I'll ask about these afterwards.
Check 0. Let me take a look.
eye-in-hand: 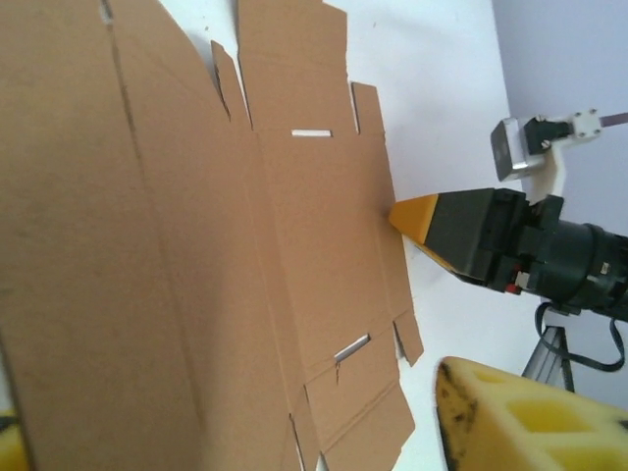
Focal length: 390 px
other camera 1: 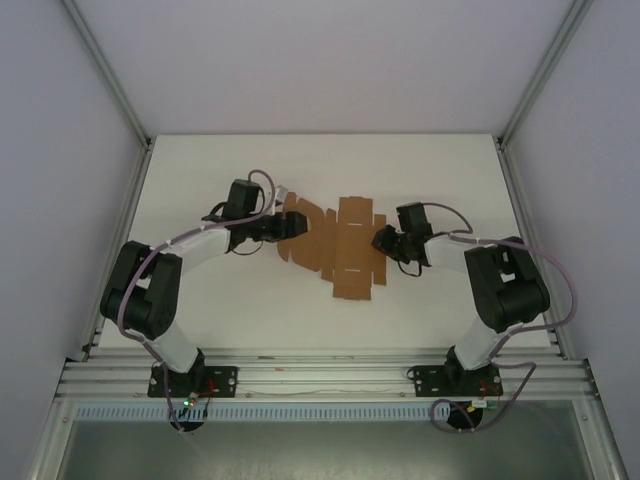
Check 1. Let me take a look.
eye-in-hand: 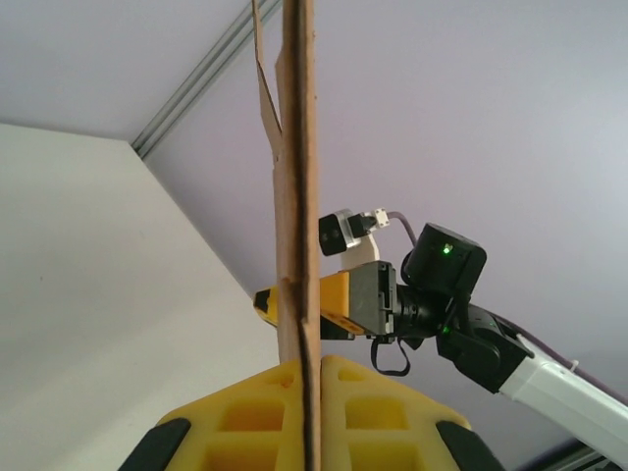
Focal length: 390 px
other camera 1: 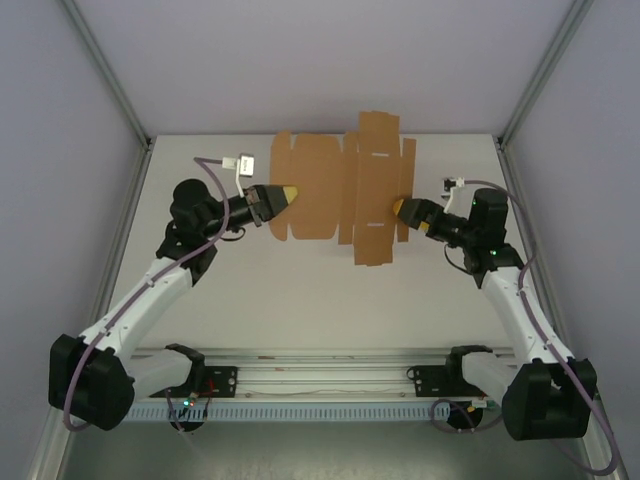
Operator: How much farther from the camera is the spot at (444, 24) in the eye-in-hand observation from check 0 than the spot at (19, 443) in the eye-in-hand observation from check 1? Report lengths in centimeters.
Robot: 10.4 cm
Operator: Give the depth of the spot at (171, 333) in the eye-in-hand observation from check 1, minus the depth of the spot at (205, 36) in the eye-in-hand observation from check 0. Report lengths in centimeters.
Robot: 35.3 cm
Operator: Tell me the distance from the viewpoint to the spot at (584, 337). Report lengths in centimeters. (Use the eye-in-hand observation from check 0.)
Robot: roughly 66.7 cm
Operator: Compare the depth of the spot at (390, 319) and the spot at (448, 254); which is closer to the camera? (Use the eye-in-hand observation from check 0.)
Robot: the spot at (448, 254)
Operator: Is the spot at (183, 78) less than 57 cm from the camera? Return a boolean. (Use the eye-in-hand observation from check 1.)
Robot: false
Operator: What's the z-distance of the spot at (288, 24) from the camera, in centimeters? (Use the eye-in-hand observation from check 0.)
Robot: roughly 24.8 cm
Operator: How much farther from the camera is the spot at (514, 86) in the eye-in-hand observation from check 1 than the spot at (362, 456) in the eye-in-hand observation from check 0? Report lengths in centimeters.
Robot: 39.0 cm
